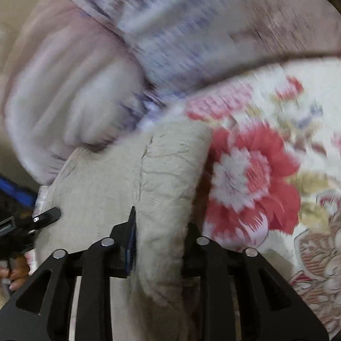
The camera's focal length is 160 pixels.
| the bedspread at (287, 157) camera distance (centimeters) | 11 |
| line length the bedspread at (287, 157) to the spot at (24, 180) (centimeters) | 114 |
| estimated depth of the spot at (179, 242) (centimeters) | 8 |
